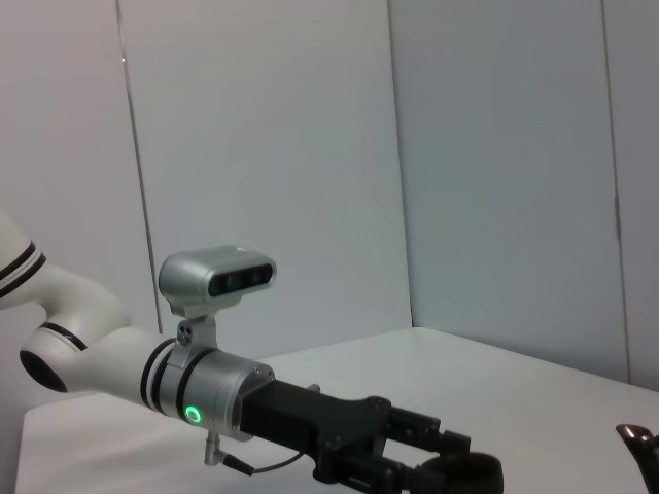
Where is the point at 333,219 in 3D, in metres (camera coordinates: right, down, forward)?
(-0.005, -0.045, 0.973)

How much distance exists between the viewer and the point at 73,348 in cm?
48.9

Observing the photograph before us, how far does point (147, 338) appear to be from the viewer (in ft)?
1.587

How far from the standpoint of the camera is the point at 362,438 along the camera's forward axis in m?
0.387

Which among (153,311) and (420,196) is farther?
(420,196)

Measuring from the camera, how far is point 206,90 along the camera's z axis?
0.875 m

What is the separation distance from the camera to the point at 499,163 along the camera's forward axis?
828 mm

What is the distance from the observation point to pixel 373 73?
0.984 meters

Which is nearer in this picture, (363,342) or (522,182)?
(522,182)

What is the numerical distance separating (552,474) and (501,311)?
0.390 m

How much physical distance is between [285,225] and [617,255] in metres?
0.459

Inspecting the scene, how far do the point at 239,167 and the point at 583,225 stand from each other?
1.541 ft

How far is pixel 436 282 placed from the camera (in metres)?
0.987

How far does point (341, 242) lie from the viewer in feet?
3.221

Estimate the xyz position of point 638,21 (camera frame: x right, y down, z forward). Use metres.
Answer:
(0.305, -0.229, 0.634)

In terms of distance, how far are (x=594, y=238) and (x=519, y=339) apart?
0.192 meters
